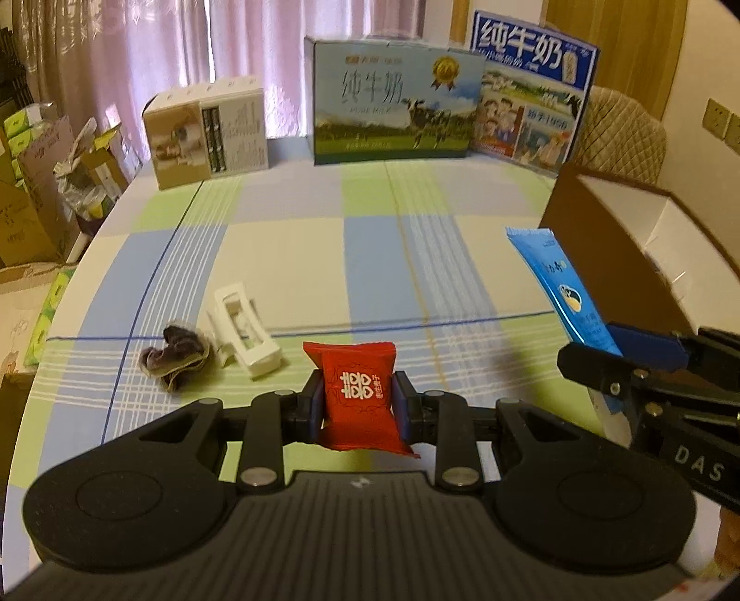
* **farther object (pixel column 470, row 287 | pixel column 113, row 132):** Pixel column 113, row 132.
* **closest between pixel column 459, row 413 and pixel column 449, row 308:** Pixel column 459, row 413.
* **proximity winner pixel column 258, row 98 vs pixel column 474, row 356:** Pixel column 474, row 356.
